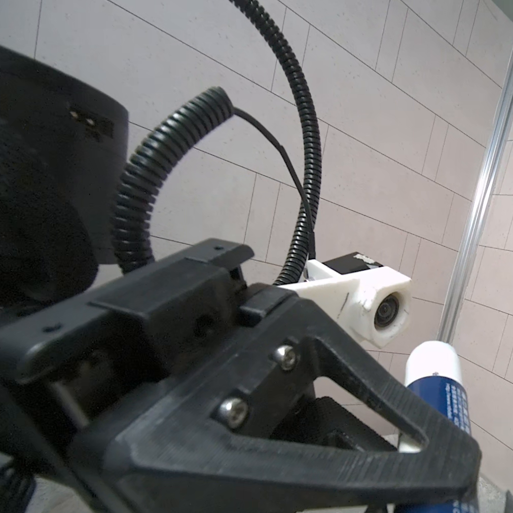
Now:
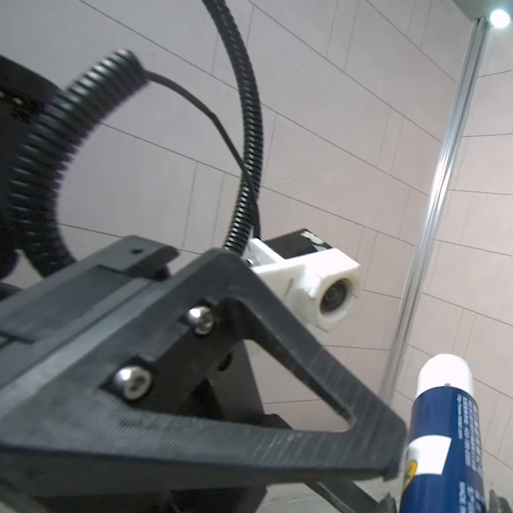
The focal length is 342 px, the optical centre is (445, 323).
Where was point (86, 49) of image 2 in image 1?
[166, 73]
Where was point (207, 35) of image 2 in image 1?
[269, 54]
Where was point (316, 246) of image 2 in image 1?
moved
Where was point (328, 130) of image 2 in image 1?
[376, 139]
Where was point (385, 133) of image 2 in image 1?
[430, 140]
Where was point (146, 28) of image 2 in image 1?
[216, 51]
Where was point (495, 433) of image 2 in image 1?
out of view
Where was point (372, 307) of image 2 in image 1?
[415, 313]
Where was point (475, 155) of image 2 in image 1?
out of view
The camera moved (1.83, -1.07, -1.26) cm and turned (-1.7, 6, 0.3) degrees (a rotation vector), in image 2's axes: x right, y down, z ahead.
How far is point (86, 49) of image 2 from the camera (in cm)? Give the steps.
In image 1: (166, 73)
Lens distortion: small, but non-square pixels can throw off triangulation
Depth ≈ 42.9 cm
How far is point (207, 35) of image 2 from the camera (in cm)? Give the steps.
In image 1: (269, 54)
Lens distortion: small, but non-square pixels can throw off triangulation
Depth ≈ 50.5 cm
